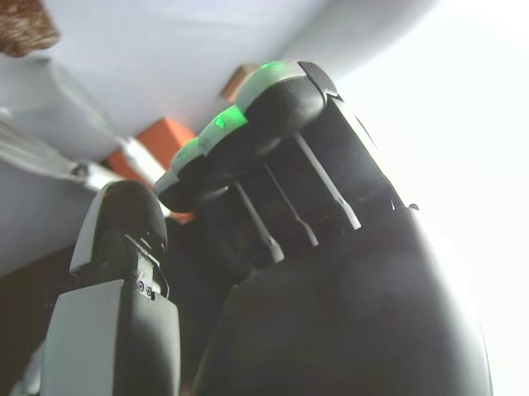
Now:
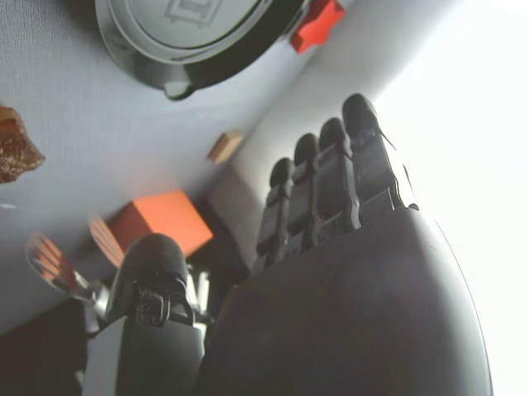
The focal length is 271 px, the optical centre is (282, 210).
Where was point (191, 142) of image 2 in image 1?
[207, 69]
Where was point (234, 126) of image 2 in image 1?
[252, 59]
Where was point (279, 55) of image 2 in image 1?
out of view
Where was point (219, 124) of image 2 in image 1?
[239, 52]
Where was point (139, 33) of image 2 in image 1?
out of view
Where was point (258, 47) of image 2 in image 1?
out of view
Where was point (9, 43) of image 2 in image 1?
out of view
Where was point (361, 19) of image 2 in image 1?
out of view
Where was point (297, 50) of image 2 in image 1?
out of view
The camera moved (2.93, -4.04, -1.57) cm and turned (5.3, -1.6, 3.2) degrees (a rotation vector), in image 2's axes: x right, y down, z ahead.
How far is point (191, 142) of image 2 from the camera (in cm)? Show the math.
Match in image 1: (207, 69)
Lens distortion: small
With the camera's turn undone = (207, 69) rotated by (-5.3, 1.6, -3.2) degrees = (211, 104)
Disparity in y = 104 - 142 = -38 px
Pixels from centre = 104 - 210 = -106 px
Depth = (focal length × move down - pixels from centre × move ahead) / disparity = (271 × (-4.04) - (-106) × (-1.57)) / (-38) = (-1094.84 - 166.42) / (-38) = -1261.26 / (-38) = 33.2 cm
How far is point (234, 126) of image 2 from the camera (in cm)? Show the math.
Match in image 1: (252, 59)
Lens distortion: small
With the camera's turn undone = (252, 59) rotated by (-5.3, 1.6, -3.2) degrees = (254, 92)
Disparity in y = 92 - 126 = -34 px
Pixels from centre = 92 - 210 = -118 px
Depth = (focal length × move down - pixels from centre × move ahead) / disparity = (271 × (-4.04) - (-118) × (-1.57)) / (-34) = (-1094.84 - 185.26) / (-34) = -1280.1 / (-34) = 37.6 cm
